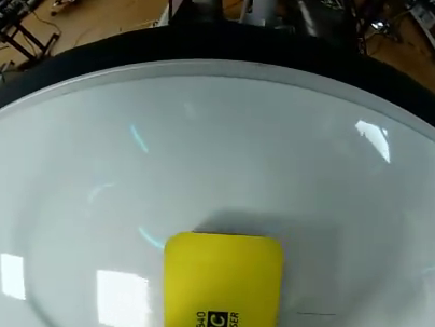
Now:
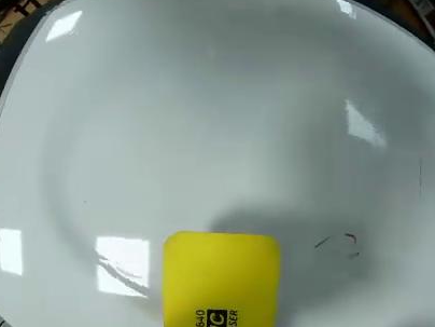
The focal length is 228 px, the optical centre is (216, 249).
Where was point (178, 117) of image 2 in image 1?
out of view
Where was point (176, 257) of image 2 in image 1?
moved
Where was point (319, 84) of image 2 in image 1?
out of view
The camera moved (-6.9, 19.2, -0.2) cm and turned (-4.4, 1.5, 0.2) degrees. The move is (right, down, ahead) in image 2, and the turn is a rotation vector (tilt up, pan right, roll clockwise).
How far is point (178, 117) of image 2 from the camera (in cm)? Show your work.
Match in image 1: out of view, so can't triangulate
Depth by eye ≈ 13.7 cm
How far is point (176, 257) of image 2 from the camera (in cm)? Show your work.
Match in image 1: it moved, so can't triangulate
Depth by eye ≈ 8.7 cm
